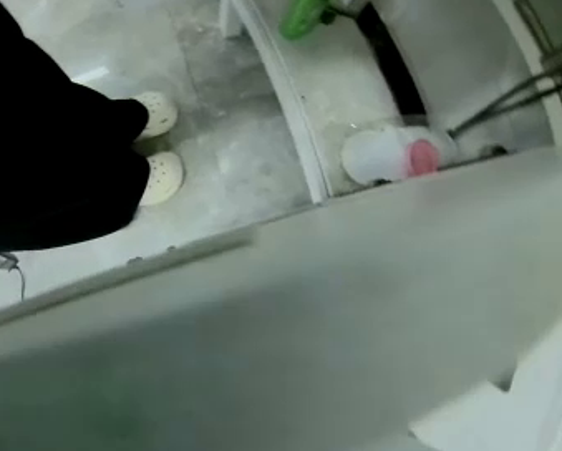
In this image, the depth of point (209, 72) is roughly 67.9 cm.
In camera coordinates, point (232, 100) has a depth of 69.1 cm.
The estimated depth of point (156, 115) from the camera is 59.5 cm.
